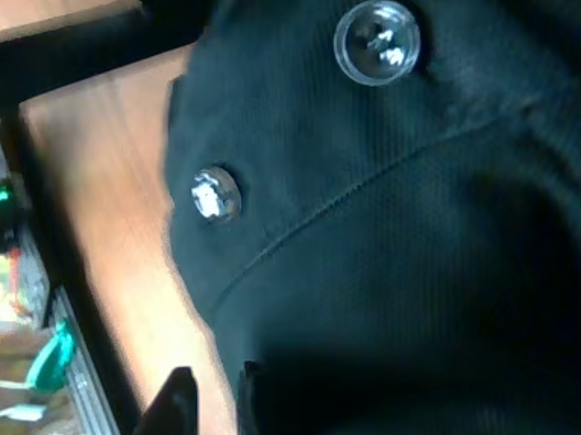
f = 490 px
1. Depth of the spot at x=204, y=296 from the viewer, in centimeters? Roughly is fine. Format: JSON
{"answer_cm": 12}
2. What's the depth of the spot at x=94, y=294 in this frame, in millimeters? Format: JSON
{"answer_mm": 331}
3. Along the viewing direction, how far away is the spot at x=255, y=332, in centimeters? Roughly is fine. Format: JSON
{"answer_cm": 11}
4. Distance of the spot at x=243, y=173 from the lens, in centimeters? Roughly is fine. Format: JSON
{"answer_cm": 11}
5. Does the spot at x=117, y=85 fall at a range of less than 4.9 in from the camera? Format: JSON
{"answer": false}
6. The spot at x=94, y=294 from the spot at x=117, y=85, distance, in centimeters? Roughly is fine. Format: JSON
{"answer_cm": 15}
